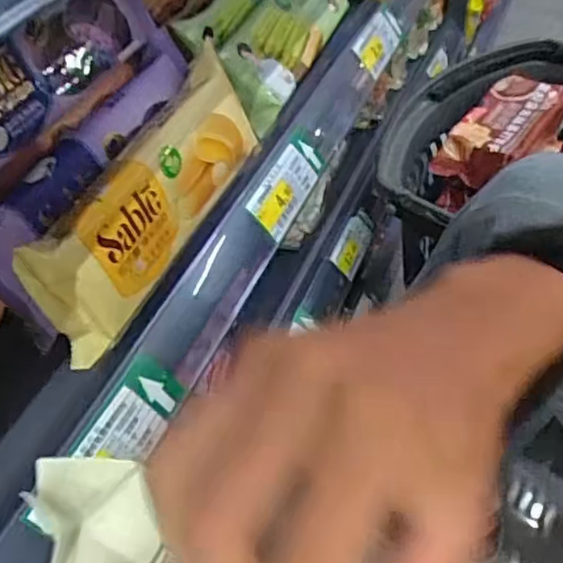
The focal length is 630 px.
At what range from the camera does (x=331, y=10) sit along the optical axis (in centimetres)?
54.9

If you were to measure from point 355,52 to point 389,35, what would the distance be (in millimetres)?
69

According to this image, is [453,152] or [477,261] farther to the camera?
[453,152]

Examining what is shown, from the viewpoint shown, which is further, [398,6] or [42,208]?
[398,6]

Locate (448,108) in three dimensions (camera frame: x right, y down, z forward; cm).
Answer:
(19.5, -20.3, 72.3)

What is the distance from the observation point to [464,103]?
2.396 feet

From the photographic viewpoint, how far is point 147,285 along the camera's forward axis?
346 mm

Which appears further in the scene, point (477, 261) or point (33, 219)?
point (33, 219)

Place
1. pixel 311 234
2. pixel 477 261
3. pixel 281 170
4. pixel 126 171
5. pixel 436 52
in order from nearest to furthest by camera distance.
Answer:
pixel 477 261
pixel 126 171
pixel 281 170
pixel 311 234
pixel 436 52

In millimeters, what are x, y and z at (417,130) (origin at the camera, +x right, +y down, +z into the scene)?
(157, -174, 712)

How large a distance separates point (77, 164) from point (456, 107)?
511mm

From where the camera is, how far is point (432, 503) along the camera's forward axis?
0.625ft

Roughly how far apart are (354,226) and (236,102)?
0.987 feet

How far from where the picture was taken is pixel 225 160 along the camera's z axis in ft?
1.288

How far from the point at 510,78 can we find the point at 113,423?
62.0 cm

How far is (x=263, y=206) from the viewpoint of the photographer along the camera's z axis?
43.1cm

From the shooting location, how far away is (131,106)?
0.385 metres

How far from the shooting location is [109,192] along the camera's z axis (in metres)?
0.320

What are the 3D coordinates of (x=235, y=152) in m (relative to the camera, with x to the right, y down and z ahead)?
(-0.029, -0.083, 0.403)

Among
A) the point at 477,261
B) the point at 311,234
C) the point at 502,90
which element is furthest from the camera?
the point at 502,90

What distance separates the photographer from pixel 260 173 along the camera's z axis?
43.4cm

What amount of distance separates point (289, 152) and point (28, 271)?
0.224 meters

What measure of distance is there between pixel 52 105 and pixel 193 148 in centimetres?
8.1
